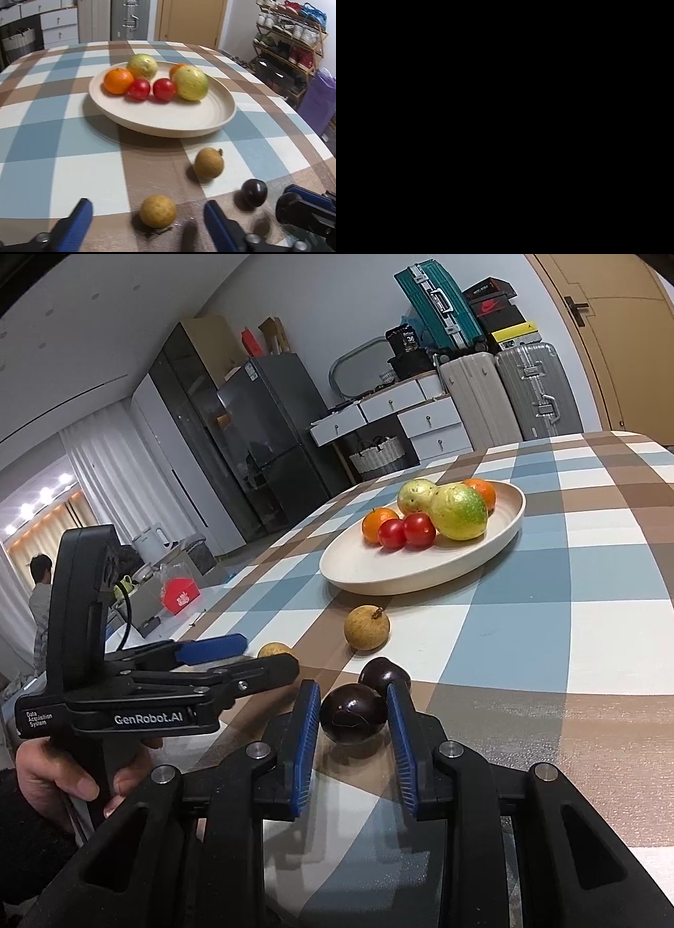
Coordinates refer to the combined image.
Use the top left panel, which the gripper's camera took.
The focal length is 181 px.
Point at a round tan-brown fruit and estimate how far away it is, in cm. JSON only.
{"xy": [157, 211], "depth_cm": 11.0}
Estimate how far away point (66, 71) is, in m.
0.32
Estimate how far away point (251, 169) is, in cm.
17.5
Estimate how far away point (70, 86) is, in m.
0.27
